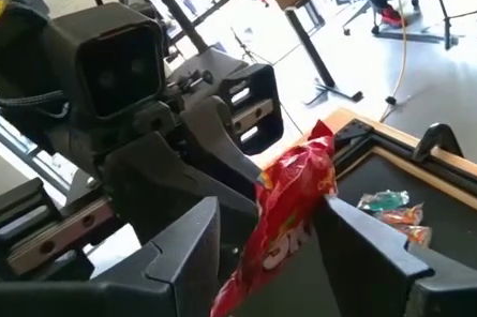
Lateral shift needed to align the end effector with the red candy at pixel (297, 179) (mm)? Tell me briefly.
From here, 7 mm right.
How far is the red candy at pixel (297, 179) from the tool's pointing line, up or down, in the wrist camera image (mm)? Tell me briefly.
10 mm up in the tool frame.
